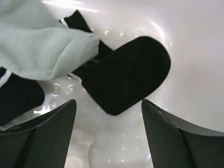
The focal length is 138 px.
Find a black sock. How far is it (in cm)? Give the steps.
Location: (129, 73)
Opposite edges: (91, 96), (164, 48)
Span in the image = √((164 - 91)² + (96 - 48)²) = 87 px
Actual span ≈ 9.3 cm
Distance from the camera = focal length · actual span / span in the image = 138 · 9.3 / 87 = 14.8 cm
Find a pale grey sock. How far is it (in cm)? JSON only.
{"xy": [38, 52], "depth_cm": 10.9}
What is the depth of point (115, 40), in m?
0.156
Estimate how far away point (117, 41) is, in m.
0.156
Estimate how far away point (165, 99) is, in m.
0.170
